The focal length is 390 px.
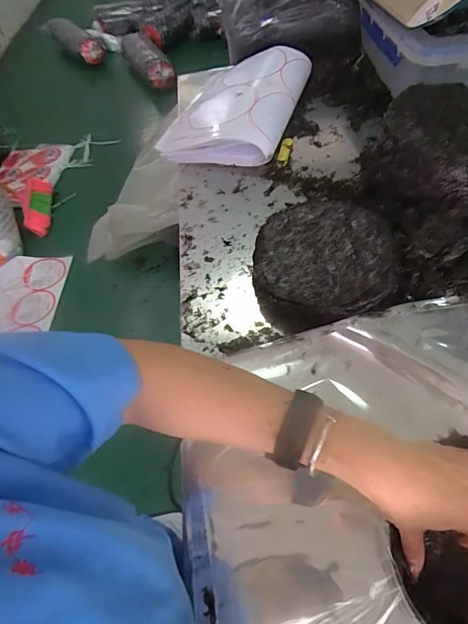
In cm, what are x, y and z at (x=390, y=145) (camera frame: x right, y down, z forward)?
(24.0, -25.4, 54.7)

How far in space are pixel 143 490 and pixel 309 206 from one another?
460 mm

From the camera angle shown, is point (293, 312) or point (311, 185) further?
point (311, 185)

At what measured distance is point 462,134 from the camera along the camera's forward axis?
50.4 cm

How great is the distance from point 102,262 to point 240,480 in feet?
4.45

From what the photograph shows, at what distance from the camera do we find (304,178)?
0.69 metres

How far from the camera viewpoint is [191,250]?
2.175 feet

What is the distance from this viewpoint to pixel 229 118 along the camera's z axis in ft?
2.46

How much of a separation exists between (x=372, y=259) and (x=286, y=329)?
0.15 m

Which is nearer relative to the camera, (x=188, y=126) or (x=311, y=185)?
(x=311, y=185)

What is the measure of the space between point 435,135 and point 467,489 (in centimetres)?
46.2

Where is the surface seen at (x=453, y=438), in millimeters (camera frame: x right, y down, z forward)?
(220, 125, 364)

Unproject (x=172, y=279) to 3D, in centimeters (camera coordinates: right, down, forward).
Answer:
(-20.9, -13.0, 151.5)

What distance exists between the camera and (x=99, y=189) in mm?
1908

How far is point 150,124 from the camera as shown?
2.33 m

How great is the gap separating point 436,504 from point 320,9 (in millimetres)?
1064

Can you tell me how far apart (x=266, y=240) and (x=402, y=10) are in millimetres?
474

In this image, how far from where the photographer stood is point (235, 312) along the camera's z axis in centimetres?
57.2

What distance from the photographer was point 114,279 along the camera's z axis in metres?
1.62

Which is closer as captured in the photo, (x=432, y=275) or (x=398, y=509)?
(x=398, y=509)

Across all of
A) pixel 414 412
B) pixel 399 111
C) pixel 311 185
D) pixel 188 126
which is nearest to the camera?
pixel 414 412

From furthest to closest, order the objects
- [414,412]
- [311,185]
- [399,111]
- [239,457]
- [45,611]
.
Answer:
1. [311,185]
2. [399,111]
3. [239,457]
4. [414,412]
5. [45,611]

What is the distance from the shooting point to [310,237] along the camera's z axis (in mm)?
554
